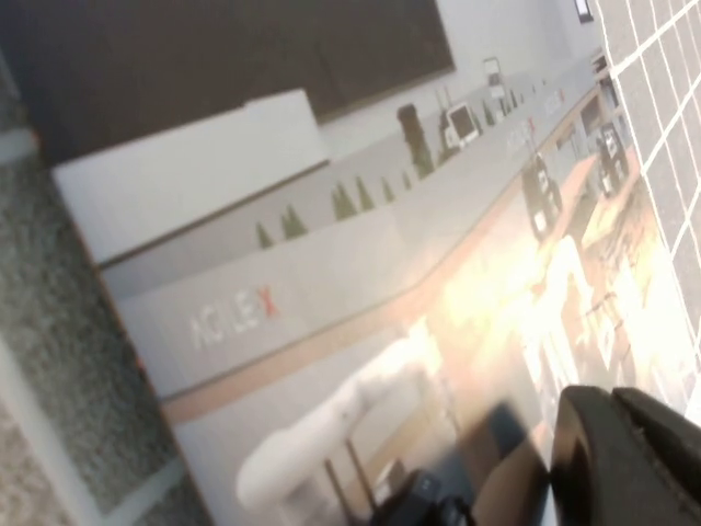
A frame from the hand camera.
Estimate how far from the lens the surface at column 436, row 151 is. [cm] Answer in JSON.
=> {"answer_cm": 11.2}
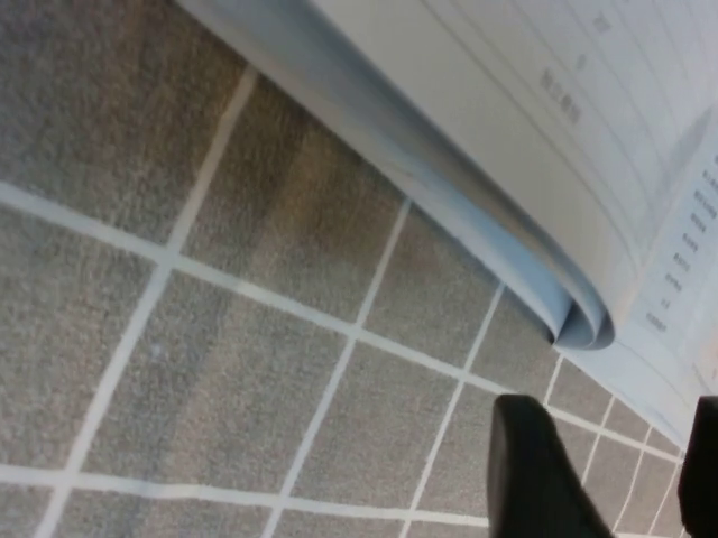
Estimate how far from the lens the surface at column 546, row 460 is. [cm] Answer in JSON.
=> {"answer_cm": 8.9}
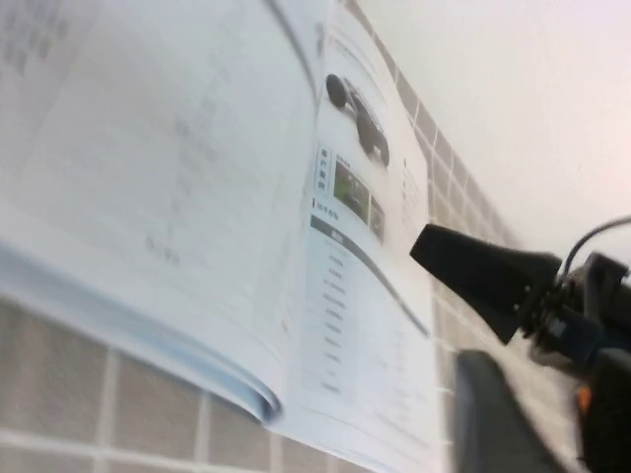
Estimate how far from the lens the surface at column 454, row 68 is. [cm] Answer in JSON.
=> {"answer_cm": 49.6}
